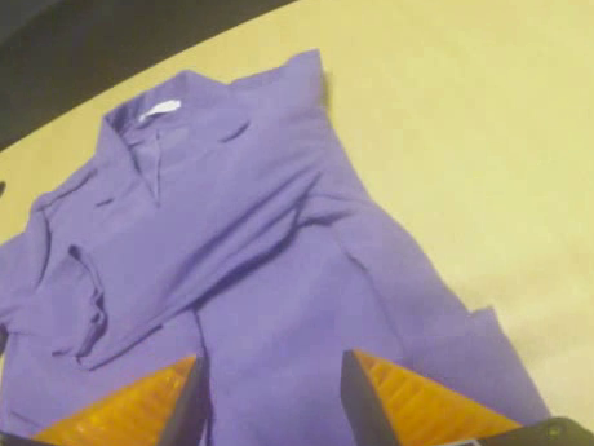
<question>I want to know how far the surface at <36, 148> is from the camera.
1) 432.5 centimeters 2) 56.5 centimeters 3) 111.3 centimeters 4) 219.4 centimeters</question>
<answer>2</answer>
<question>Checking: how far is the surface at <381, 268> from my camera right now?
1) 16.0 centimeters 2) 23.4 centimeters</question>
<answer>2</answer>
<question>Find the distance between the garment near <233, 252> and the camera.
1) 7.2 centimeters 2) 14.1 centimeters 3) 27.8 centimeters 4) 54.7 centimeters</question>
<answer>3</answer>
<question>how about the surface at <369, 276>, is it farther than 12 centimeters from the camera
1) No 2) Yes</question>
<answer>2</answer>
